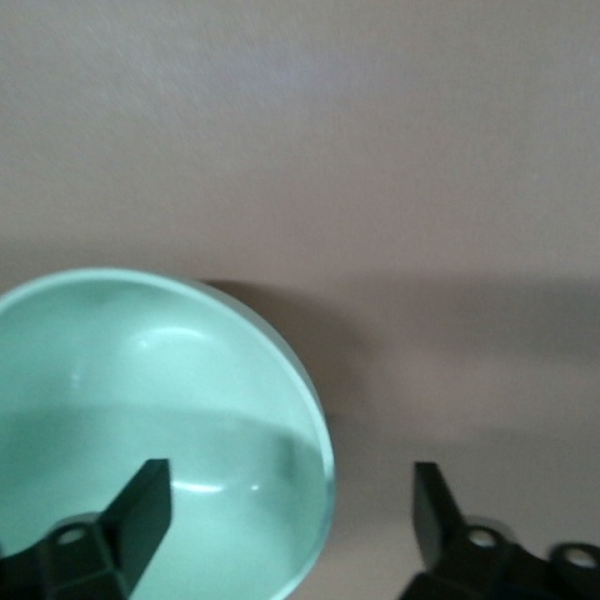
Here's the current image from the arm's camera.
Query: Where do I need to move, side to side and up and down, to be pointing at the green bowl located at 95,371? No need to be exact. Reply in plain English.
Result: Needs 0.09 m left and 0.03 m up to point at the green bowl located at 95,371.
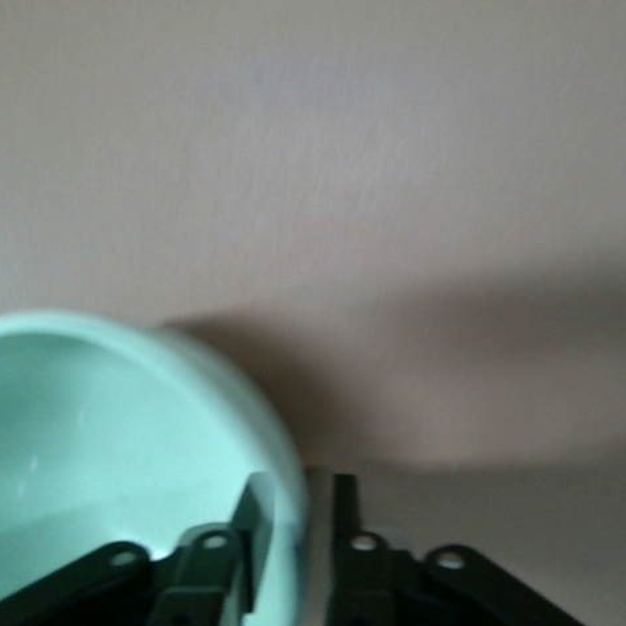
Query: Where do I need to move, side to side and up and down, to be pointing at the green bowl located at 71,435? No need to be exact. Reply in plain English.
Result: Needs 0.09 m left and 0.01 m up to point at the green bowl located at 71,435.
